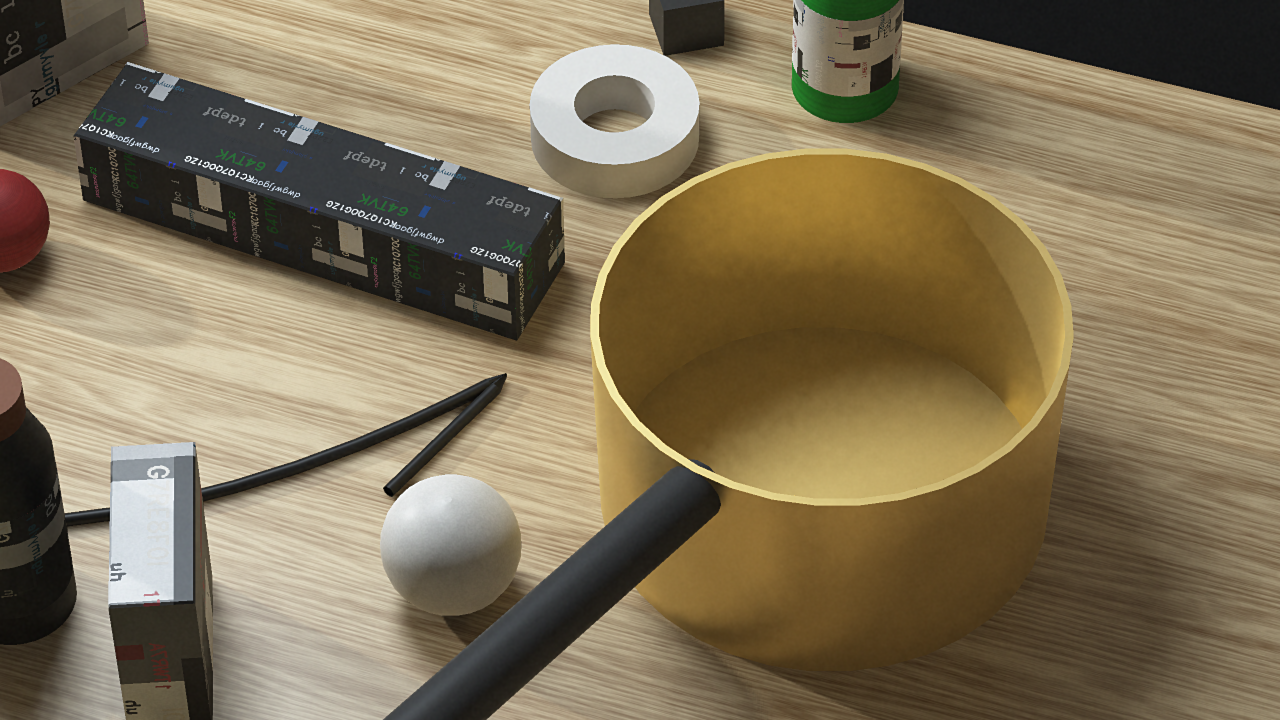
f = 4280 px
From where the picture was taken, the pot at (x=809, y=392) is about 1.60 m away.
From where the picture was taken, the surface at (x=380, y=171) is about 1.64 m away.
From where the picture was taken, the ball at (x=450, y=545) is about 1.50 m away.
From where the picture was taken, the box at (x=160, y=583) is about 1.45 m away.
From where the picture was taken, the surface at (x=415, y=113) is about 1.71 m away.
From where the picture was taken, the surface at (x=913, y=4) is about 2.15 m away.
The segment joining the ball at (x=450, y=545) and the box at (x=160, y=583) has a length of 0.11 m.
